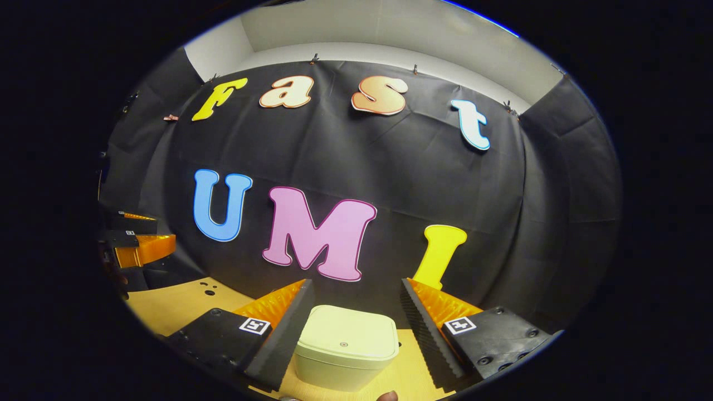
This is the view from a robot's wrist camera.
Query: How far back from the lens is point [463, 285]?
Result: 0.526 m
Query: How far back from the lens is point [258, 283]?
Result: 0.593 m
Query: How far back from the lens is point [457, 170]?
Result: 0.516 m
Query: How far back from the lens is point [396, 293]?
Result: 0.551 m
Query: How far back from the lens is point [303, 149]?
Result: 0.537 m
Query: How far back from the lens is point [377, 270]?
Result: 0.542 m
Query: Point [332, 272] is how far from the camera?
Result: 0.544 m
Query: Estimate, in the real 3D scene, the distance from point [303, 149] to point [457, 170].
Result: 0.514 m
